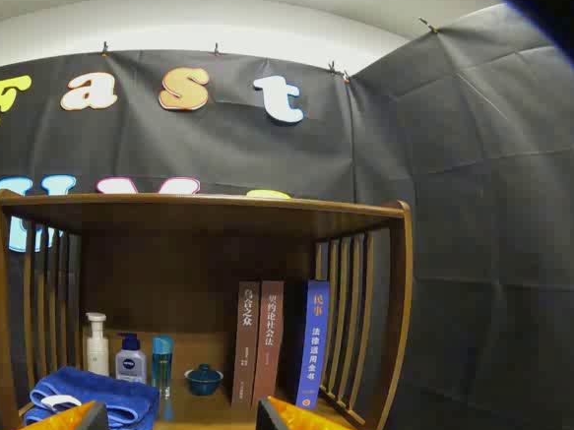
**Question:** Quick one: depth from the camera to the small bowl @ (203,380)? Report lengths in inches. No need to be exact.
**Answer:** 21

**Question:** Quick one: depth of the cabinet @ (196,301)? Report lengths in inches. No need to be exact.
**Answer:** 27

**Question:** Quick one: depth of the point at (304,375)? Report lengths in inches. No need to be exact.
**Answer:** 21

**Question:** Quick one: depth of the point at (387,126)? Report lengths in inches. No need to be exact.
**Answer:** 51

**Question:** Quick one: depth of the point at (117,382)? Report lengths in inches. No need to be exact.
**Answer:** 16

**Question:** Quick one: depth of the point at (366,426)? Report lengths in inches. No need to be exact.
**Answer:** 15

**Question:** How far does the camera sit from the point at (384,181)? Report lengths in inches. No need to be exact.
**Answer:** 49

